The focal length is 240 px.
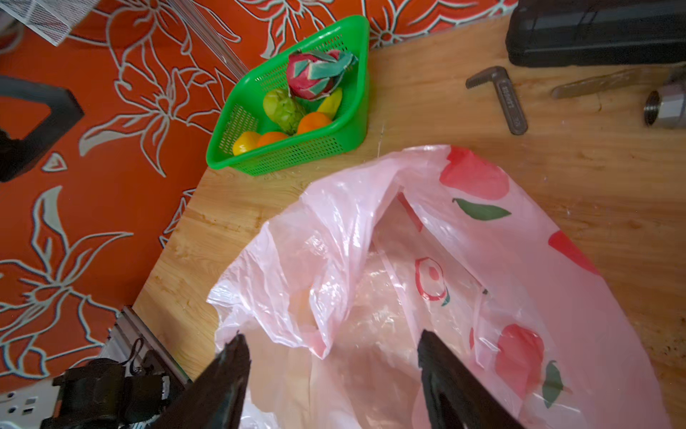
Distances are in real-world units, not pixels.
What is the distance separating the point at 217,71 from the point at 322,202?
2.641 feet

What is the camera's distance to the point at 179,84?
2.236ft

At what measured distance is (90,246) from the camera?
566 millimetres

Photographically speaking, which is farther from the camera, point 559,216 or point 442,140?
point 442,140

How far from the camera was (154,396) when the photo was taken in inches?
15.50

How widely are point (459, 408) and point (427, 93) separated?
44.2 centimetres

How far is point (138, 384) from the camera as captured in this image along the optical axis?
0.384 metres

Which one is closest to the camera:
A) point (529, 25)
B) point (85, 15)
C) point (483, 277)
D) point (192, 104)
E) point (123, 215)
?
point (483, 277)

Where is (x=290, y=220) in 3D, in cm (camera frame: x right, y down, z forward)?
(-3.9, 1.0, 21.1)

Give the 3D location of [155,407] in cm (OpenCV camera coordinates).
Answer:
(-29.4, 30.7, 39.3)

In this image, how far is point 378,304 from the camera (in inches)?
12.35

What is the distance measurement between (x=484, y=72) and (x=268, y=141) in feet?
1.253

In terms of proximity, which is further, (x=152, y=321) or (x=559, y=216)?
(x=152, y=321)

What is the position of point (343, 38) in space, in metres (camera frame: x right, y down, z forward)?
(0.018, -0.316, 0.478)

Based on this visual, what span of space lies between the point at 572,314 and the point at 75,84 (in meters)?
0.861

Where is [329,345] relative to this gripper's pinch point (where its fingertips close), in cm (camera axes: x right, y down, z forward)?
(-0.2, 3.7, 6.8)

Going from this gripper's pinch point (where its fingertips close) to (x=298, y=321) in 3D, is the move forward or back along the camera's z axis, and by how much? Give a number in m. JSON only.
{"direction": "forward", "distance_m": 0.072}

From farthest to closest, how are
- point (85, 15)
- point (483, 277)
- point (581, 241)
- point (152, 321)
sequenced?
1. point (152, 321)
2. point (85, 15)
3. point (581, 241)
4. point (483, 277)

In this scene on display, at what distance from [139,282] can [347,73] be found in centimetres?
73.9

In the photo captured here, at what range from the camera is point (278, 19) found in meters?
0.607

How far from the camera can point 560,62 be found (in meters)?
0.311

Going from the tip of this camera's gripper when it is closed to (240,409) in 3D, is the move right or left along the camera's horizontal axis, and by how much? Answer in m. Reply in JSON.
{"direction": "left", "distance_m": 0.032}

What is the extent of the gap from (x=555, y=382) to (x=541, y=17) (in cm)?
36.7

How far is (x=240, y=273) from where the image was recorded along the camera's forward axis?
0.204 meters

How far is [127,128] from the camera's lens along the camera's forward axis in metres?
0.598

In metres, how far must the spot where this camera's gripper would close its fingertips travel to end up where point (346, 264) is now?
0.058

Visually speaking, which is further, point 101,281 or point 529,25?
point 101,281
